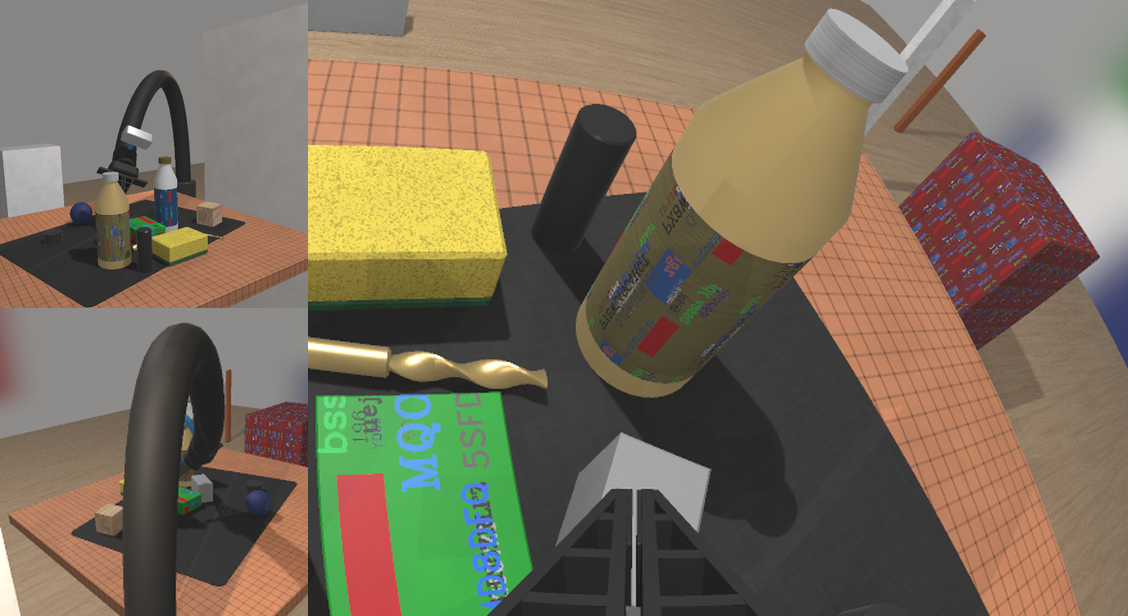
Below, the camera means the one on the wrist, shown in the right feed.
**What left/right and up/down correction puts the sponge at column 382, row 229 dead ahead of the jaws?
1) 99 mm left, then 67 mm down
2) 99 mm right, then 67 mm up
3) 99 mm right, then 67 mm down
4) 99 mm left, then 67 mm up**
4

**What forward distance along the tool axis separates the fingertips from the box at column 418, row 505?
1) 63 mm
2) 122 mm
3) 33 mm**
3

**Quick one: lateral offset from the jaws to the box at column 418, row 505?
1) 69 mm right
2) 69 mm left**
2

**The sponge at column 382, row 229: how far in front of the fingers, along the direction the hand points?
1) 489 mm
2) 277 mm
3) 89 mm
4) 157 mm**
3

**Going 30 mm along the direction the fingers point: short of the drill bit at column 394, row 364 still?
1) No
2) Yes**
2

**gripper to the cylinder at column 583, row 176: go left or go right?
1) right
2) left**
2

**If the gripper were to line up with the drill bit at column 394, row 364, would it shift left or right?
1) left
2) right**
1

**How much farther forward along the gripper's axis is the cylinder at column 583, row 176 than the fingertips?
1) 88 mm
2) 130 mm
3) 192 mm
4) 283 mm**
2

